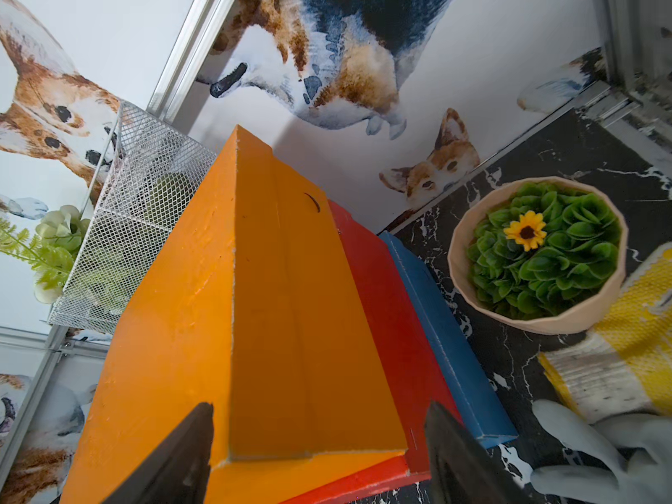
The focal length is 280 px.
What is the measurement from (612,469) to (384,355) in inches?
8.47

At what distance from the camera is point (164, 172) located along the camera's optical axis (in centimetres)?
35.8

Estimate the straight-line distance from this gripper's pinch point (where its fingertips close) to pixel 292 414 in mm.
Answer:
33

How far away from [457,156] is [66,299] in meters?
0.643

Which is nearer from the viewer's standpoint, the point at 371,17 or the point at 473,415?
the point at 473,415

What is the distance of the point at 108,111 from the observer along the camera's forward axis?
351 millimetres

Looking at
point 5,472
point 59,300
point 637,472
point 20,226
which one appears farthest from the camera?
point 5,472

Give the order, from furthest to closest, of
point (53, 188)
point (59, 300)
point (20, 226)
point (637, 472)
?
point (20, 226) > point (53, 188) > point (59, 300) > point (637, 472)

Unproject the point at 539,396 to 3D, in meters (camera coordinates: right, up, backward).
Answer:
(0.225, -0.150, -0.325)

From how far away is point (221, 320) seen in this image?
0.134 meters

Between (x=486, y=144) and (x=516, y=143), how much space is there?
41mm

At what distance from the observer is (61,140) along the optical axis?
368 millimetres

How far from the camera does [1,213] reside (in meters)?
0.434

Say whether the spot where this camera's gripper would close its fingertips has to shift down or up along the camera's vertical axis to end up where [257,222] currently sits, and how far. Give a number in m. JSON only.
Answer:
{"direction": "up", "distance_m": 0.070}

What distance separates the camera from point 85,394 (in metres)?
0.706

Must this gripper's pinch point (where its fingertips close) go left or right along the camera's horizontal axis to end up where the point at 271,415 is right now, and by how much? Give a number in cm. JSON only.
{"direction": "left", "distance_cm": 2.2}

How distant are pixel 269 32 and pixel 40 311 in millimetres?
795

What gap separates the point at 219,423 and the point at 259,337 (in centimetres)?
3.8

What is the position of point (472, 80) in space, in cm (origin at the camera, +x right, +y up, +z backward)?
(18.6, 21.9, -40.2)

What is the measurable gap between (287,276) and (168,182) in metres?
0.271

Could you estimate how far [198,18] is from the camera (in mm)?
272

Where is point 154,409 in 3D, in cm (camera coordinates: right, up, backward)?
(-10.6, -8.6, -15.7)

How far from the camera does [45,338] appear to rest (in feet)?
2.272

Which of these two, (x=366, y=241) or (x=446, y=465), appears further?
(x=366, y=241)

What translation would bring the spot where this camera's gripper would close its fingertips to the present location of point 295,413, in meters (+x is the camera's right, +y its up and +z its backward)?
(-0.013, -0.014, -0.027)

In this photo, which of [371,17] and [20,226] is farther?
[20,226]

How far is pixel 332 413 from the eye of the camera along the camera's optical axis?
137 millimetres
